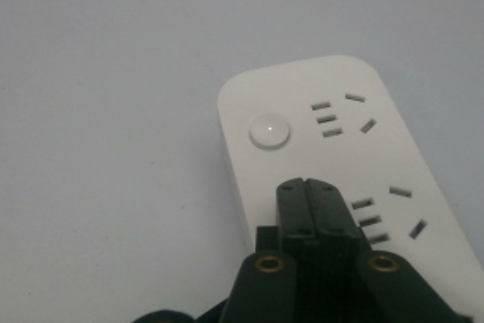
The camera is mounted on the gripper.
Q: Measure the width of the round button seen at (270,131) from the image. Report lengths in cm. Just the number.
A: 1.5
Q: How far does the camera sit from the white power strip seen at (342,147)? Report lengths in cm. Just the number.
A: 13.3
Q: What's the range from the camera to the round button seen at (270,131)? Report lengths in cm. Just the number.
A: 13.2
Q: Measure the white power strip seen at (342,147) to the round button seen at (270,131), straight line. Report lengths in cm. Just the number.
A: 2.9
